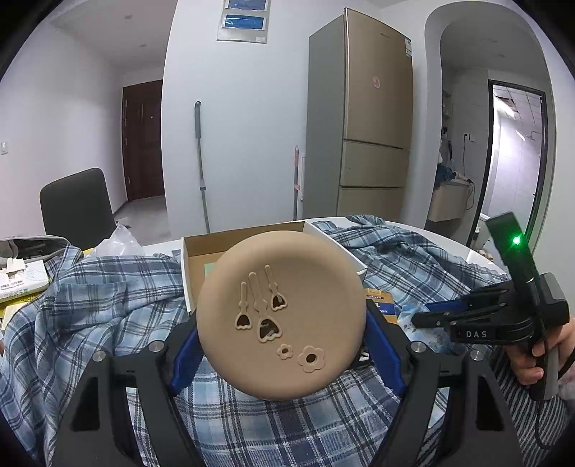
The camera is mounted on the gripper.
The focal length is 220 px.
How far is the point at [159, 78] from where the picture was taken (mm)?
about 2486 millimeters

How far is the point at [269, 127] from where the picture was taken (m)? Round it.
about 1.29 meters

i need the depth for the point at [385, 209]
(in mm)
about 1281 millimeters

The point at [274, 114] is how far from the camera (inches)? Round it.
about 50 inches

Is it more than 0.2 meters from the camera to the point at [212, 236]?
yes

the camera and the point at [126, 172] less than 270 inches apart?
yes

